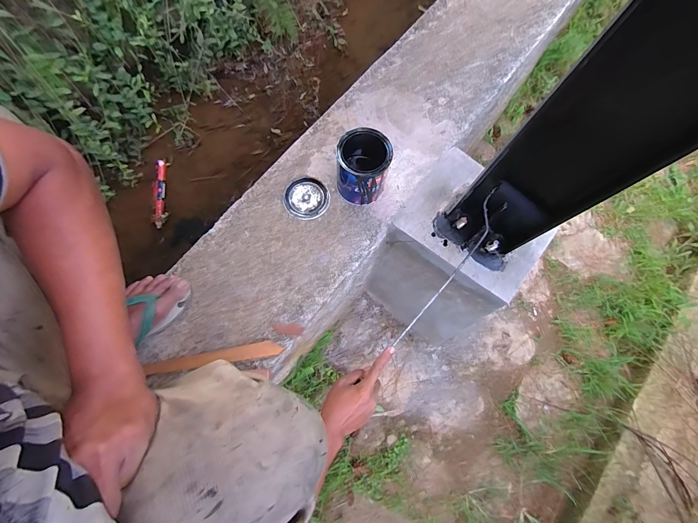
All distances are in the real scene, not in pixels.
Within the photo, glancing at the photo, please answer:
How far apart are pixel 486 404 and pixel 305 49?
1.900 meters

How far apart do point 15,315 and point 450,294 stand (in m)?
0.781

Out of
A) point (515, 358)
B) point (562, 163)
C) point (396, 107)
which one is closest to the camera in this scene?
point (562, 163)

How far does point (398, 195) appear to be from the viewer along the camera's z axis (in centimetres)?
74.2

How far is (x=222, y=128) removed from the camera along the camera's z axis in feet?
5.158

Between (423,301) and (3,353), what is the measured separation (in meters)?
0.874

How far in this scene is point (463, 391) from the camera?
1.226 meters

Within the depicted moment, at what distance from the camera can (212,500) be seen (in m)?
0.249

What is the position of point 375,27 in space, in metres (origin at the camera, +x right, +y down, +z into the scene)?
(0.166, -1.440, 1.975)

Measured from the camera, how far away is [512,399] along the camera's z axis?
3.990 feet

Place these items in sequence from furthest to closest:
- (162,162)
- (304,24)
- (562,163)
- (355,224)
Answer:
(304,24), (162,162), (355,224), (562,163)

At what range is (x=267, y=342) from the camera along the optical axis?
0.636m

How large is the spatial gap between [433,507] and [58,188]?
1.363 m

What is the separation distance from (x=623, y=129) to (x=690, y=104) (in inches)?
2.53

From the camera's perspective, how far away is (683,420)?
3.966 ft

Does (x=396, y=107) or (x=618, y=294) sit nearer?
(x=396, y=107)

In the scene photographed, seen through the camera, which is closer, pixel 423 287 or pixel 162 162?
pixel 423 287

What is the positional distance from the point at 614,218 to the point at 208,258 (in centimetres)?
165.2

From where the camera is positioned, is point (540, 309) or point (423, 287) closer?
point (423, 287)

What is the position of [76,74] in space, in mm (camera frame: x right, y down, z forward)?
(-906, -623, 1068)

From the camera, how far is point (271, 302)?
25.97 inches

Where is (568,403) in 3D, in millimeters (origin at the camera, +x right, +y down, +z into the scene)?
(824, 535, 1208)

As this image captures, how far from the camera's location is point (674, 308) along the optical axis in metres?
1.296
